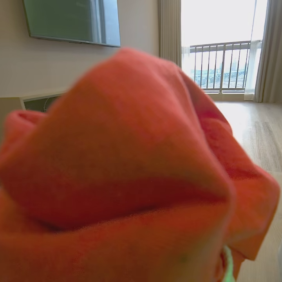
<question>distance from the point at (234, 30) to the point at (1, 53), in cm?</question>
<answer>Close to 318.7 centimeters.</answer>
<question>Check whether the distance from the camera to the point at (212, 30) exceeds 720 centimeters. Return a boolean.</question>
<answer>False</answer>
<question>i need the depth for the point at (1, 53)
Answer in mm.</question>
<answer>The depth is 1289 millimeters.</answer>
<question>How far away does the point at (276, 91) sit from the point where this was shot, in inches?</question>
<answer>It's about 114.2 inches away.</answer>
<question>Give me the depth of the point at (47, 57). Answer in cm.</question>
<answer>157.2 centimeters or so.</answer>
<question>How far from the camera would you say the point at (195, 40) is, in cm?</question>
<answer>About 330.0 centimeters.</answer>
